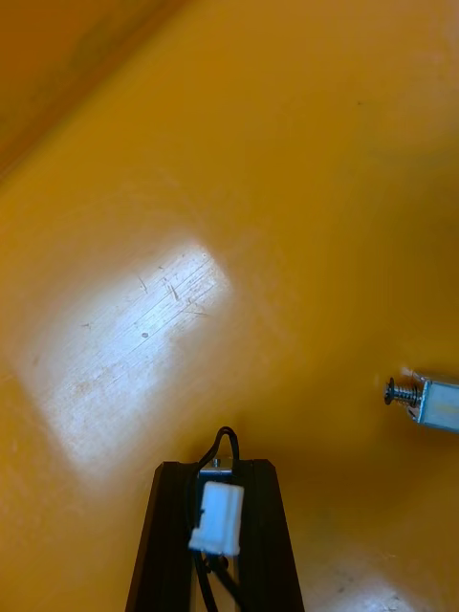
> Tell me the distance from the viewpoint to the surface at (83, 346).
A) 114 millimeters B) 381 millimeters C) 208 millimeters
A
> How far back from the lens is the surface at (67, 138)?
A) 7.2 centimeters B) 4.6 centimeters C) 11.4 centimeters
C
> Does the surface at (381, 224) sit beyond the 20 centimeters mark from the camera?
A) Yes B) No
B
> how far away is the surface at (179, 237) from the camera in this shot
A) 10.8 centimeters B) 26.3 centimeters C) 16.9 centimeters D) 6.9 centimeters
A
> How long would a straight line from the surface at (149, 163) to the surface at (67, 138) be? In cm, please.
2.8 centimeters
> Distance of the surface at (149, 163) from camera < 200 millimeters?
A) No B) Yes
B
